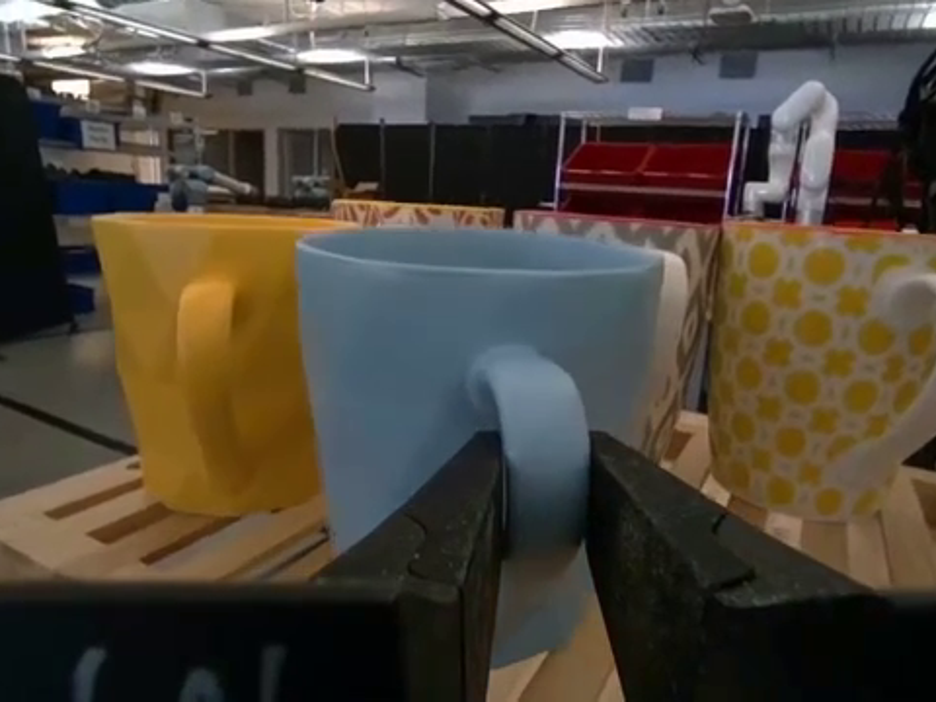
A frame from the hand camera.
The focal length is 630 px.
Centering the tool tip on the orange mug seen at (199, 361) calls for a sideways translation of 0.09 m to the left.
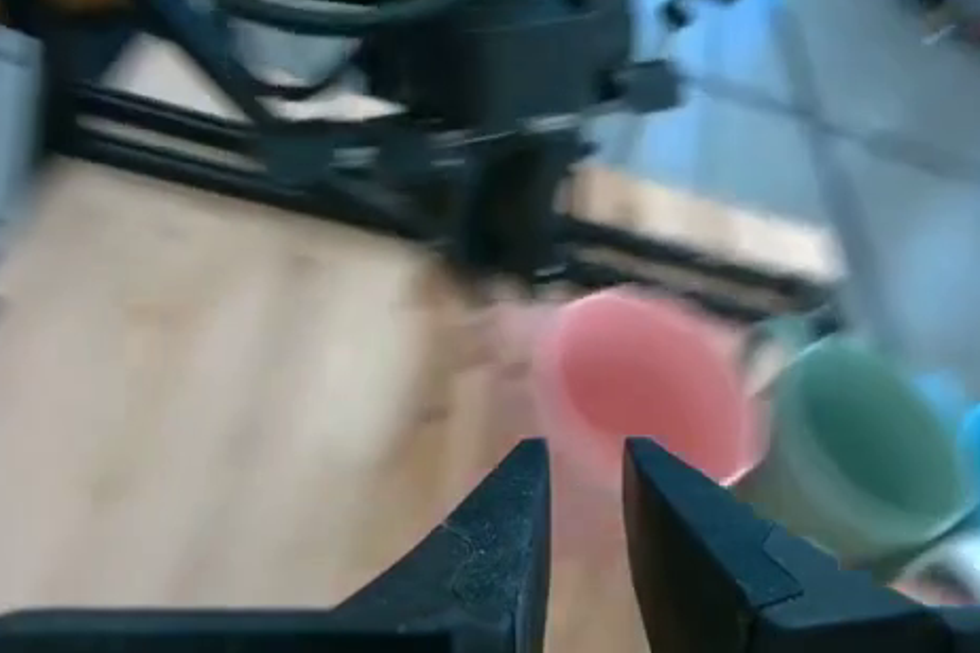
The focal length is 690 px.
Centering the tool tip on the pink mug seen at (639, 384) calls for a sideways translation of 0.03 m to the right.
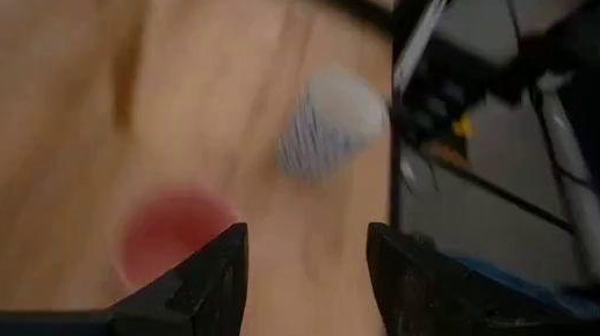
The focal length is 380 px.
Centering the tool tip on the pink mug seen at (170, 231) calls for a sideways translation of 0.09 m to the left.
